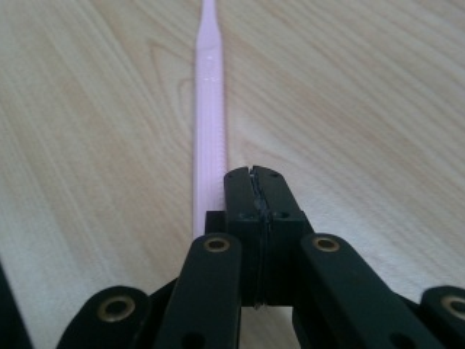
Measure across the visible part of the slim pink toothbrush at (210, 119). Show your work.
True size ≈ 1.2 cm
Opposite edges: (195, 119), (224, 119)
Size in the image = 224 - 195 = 29 px
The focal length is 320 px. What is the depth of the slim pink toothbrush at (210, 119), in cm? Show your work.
Distance = focal length × true size / size in the image = 320 × 1.2 / 29 = 13.2 cm
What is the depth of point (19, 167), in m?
0.133
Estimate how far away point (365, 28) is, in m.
0.146
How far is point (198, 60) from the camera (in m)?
0.146
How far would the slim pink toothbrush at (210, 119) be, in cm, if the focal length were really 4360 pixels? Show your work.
Distance = focal length × true size / size in the image = 4360 × 1.2 / 29 = 180.4 cm
